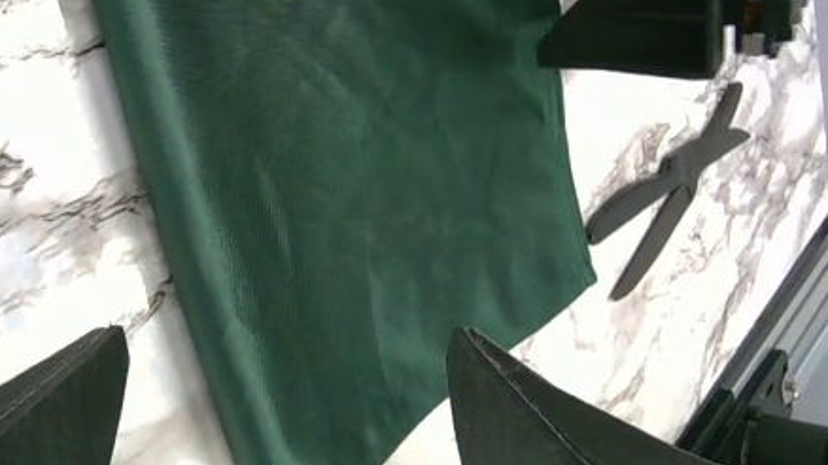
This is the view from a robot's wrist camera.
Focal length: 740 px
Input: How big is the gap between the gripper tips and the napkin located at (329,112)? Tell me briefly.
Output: Estimated at 5.8in.
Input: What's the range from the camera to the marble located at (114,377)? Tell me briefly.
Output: About 5.6in from the camera.
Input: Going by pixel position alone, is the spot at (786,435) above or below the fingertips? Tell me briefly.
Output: The spot at (786,435) appears below the fingertips in the image.
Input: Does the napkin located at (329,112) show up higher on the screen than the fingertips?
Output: Yes.
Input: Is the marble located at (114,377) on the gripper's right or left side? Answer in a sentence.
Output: I'm going with left.
